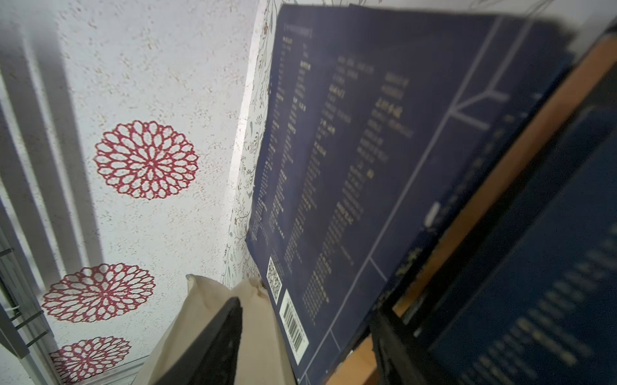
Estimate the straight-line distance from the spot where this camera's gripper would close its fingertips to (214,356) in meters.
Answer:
0.038

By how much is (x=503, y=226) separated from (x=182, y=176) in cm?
54.3

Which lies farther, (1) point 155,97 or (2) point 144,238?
(2) point 144,238

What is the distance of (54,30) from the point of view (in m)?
0.292

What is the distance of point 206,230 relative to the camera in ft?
1.976

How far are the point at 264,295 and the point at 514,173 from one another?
0.333 metres

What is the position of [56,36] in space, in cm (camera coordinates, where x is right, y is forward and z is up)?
(-34.3, 29.6, 19.5)

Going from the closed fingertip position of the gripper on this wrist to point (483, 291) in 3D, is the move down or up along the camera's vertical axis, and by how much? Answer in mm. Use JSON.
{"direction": "up", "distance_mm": 20}

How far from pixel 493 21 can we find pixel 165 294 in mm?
837

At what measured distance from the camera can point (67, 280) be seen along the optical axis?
0.489m

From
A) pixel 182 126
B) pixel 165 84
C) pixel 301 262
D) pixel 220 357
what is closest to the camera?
pixel 220 357

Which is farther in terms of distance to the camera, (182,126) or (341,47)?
(182,126)

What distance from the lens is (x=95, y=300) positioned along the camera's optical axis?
1.809ft

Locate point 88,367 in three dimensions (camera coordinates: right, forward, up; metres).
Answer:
(-0.666, 0.659, -0.512)

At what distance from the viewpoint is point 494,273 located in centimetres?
6.6

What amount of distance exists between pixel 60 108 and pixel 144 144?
0.373ft

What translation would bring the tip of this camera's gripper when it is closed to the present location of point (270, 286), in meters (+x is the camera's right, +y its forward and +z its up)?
(-0.030, 0.084, -0.025)

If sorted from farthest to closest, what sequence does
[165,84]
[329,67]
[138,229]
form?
[138,229]
[165,84]
[329,67]

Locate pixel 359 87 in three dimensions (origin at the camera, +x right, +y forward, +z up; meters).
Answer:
(0.023, 0.092, 0.040)

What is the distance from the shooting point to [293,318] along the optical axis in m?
0.149

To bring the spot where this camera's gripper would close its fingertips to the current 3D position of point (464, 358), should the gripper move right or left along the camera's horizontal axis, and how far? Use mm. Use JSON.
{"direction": "right", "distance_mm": 52}

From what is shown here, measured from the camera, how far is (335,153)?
110 millimetres

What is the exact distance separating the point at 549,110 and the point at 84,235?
67.5 cm

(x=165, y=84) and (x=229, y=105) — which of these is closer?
(x=165, y=84)

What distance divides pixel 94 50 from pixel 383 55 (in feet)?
1.453

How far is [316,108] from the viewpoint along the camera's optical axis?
0.120 m

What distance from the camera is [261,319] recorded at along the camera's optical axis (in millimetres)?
294
